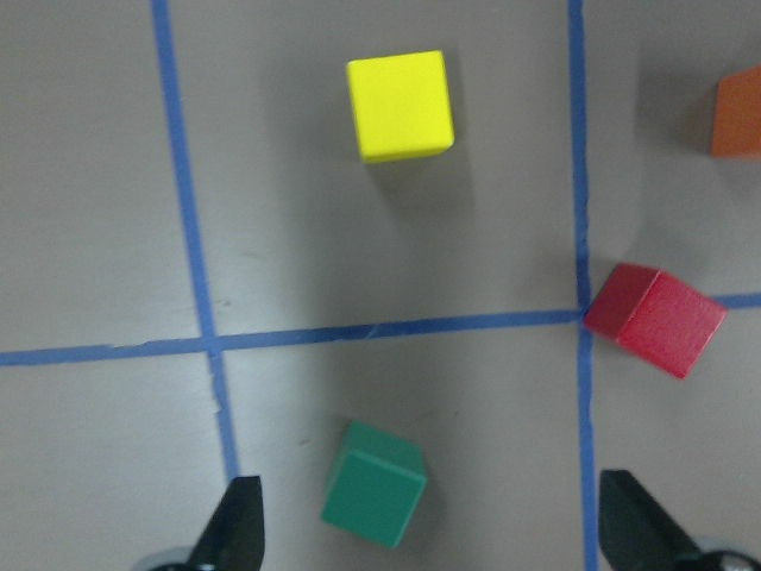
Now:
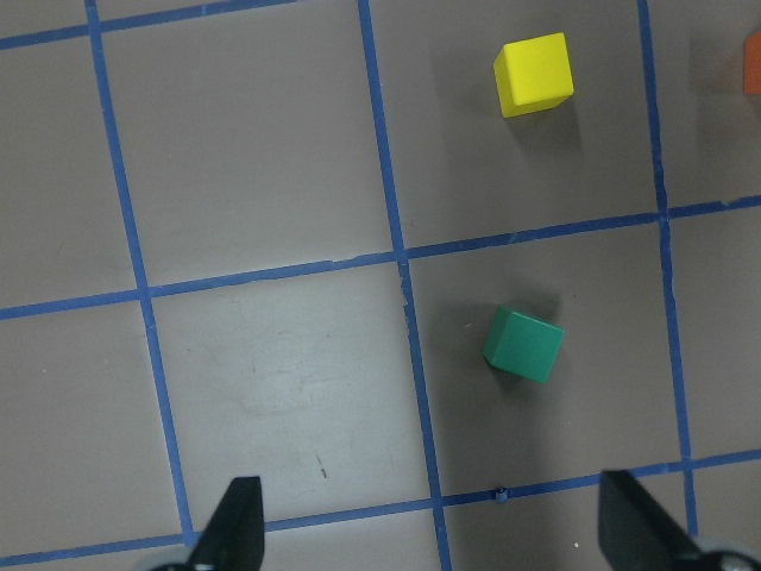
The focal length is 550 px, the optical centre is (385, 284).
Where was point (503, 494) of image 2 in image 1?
out of view
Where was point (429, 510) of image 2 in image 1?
out of view
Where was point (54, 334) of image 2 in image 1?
out of view
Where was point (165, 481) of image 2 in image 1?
out of view
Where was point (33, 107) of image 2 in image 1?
out of view
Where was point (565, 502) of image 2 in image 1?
out of view
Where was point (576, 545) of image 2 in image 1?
out of view
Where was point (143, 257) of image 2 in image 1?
out of view
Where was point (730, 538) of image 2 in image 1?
out of view
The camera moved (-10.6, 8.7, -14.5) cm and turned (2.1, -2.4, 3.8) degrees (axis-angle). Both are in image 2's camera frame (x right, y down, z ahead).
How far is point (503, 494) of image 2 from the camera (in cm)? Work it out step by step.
Same point in image 1: out of view, so can't triangulate
Depth ≈ 52.7 cm
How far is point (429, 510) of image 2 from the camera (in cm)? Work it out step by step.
Same point in image 1: out of view, so can't triangulate
Depth ≈ 53.1 cm
